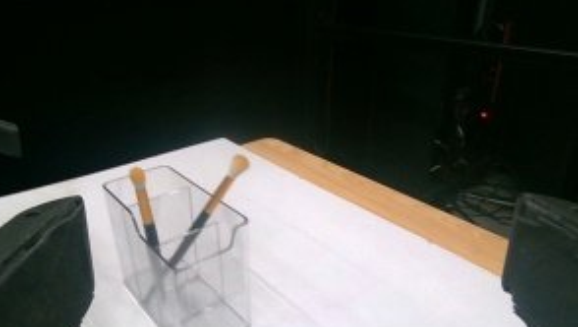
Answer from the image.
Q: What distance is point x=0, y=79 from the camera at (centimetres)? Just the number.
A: 93.4
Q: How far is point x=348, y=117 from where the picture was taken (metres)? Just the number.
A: 1.737
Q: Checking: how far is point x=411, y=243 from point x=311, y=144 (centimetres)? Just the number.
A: 123.9
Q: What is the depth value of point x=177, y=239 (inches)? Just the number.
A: 12.4
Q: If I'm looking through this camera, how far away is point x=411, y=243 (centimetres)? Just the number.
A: 45.7
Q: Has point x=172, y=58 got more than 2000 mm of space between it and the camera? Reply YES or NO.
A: NO
